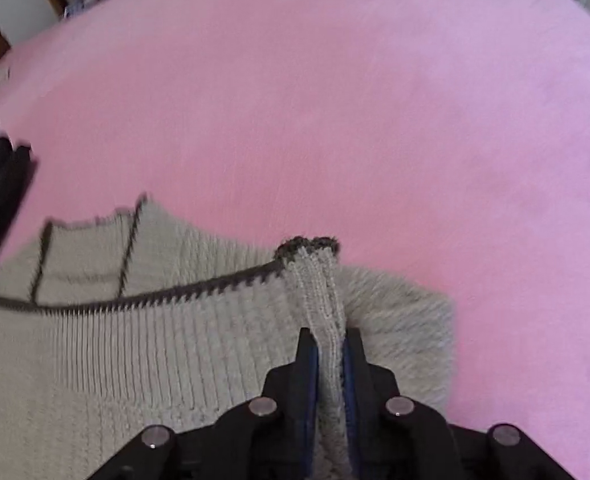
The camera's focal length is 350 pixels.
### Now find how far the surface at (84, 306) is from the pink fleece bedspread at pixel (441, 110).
About 0.321 m.

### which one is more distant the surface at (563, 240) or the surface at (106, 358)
Looks like the surface at (106, 358).

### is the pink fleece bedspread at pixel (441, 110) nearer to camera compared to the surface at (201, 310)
no

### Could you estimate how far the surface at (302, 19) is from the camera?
I'd say 0.390 m.

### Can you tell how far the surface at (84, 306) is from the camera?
0.236 m from the camera.

